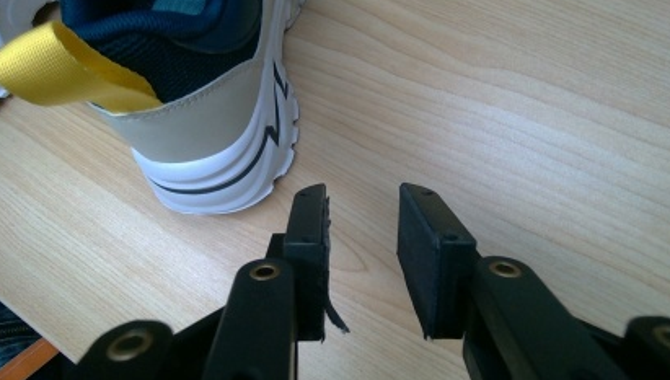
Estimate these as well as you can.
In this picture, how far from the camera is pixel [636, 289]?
around 15.7 centimetres
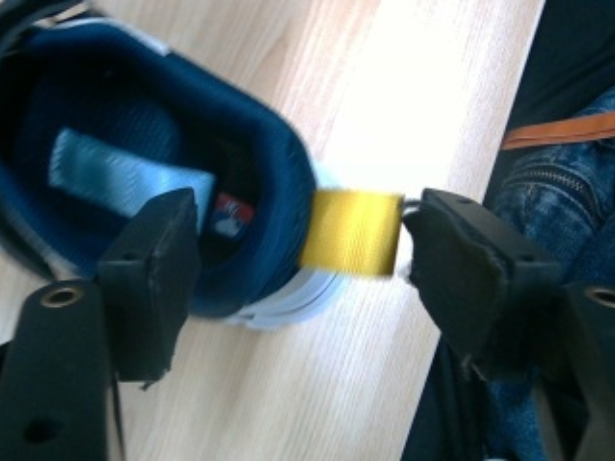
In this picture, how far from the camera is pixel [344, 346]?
around 19.9 centimetres
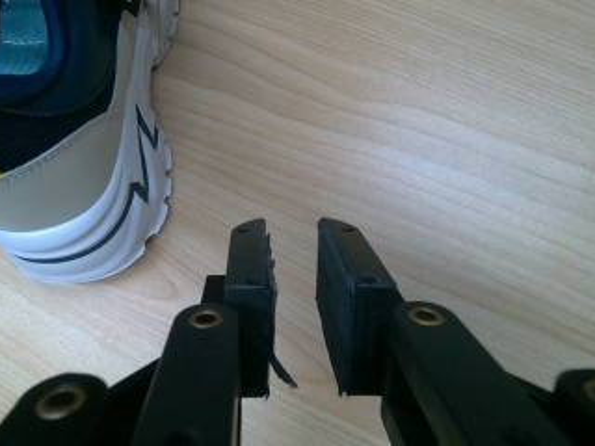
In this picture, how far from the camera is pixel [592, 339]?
around 17.4 centimetres
